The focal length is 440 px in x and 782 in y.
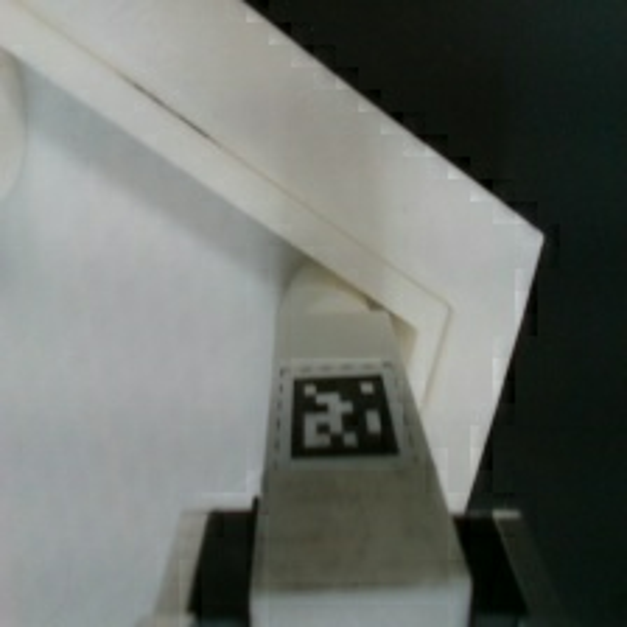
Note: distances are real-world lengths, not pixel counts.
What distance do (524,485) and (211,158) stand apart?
0.446 ft

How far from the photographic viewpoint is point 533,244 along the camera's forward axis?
0.126m

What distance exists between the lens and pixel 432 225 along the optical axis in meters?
0.122

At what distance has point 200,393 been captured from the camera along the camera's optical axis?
0.153 metres

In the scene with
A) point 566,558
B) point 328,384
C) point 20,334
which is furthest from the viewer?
point 566,558

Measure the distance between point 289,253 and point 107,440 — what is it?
7.3cm

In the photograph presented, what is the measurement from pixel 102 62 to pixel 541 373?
0.506 feet

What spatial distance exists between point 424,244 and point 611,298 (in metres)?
0.087

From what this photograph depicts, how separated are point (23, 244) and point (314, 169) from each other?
95mm

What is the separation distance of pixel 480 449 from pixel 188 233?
10.0 centimetres

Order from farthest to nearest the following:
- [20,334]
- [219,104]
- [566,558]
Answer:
[566,558], [20,334], [219,104]

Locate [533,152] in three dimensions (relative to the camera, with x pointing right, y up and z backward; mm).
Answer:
(73, 30, -150)

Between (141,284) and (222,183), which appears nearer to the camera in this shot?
(222,183)

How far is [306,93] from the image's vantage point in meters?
0.113

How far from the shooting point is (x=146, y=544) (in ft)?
0.527

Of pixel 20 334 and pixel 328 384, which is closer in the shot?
pixel 328 384

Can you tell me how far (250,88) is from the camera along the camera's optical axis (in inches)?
4.41

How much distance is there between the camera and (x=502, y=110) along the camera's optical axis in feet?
0.482

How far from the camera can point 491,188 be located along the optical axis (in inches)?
5.94

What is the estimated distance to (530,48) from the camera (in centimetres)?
14.5

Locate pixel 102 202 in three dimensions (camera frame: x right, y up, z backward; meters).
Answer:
(-0.068, 0.019, -0.139)

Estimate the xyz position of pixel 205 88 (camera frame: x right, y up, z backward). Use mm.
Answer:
(-28, 31, -111)

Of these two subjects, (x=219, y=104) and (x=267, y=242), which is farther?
(x=267, y=242)
